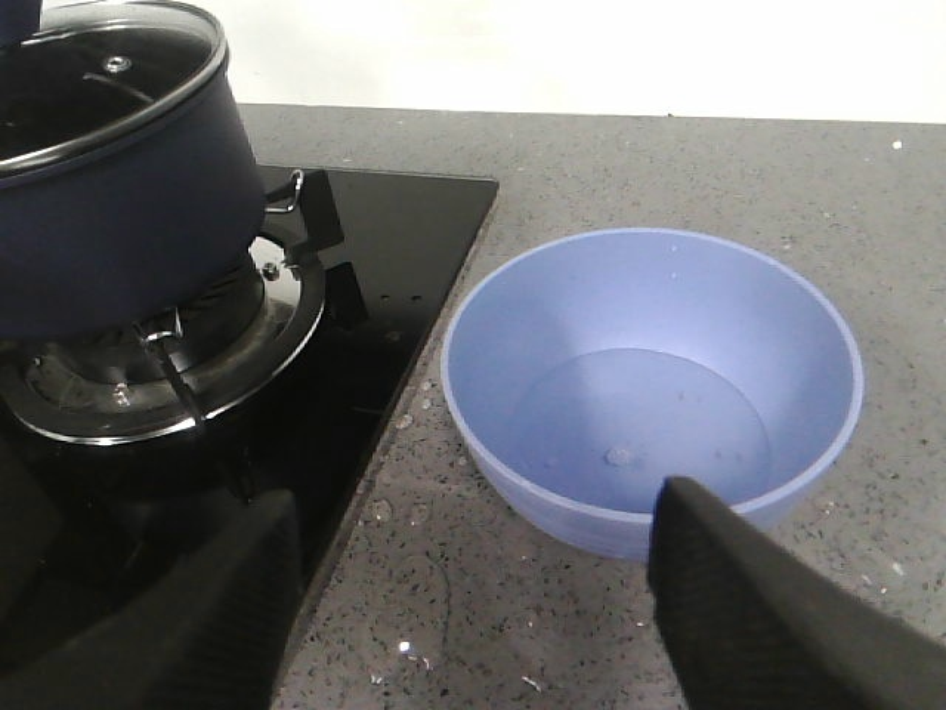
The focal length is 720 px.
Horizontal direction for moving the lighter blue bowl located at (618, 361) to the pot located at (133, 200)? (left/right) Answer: left
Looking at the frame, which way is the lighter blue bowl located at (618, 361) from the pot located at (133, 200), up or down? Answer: down
